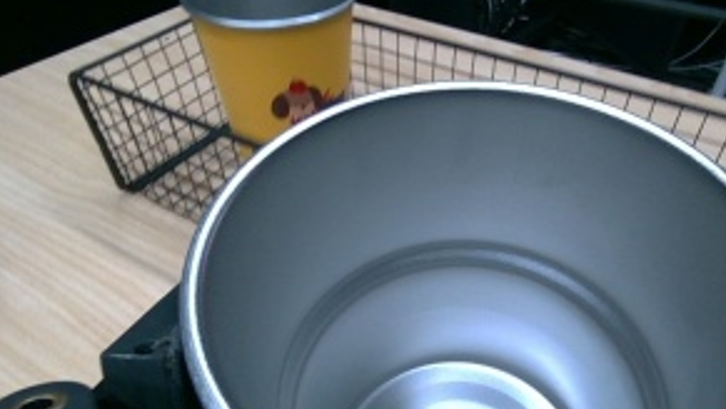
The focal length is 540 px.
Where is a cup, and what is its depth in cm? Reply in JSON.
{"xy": [270, 83], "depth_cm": 25.8}
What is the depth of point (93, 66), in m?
0.298
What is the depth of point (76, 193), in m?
0.331
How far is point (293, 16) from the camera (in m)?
0.308
